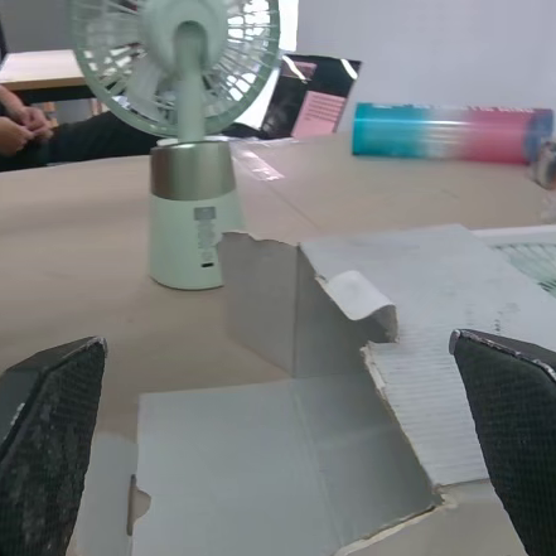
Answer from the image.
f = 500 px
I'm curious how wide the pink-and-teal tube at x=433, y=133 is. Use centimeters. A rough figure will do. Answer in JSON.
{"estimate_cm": 6}
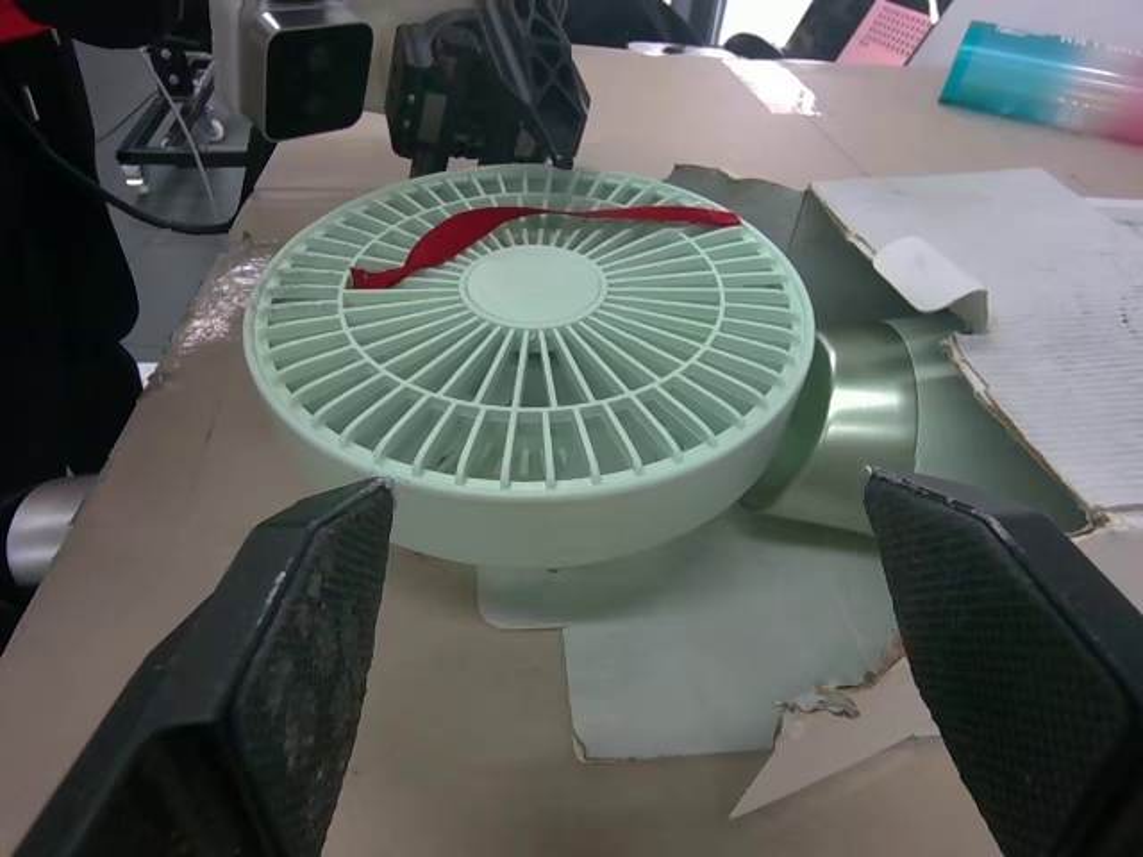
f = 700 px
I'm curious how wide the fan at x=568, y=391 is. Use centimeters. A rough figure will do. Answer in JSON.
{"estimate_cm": 12}
